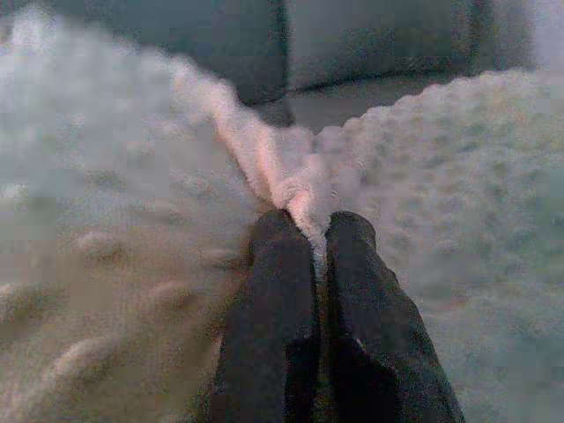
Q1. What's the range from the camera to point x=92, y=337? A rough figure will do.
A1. around 6 cm

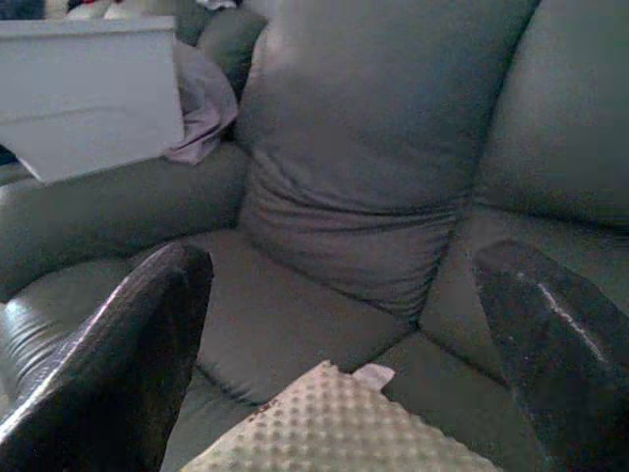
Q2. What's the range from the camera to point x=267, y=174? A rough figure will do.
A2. around 84 cm

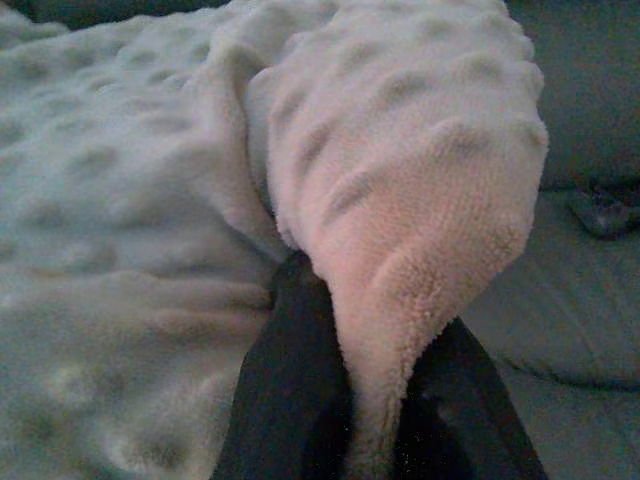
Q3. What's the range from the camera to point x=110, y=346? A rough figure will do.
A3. around 7 cm

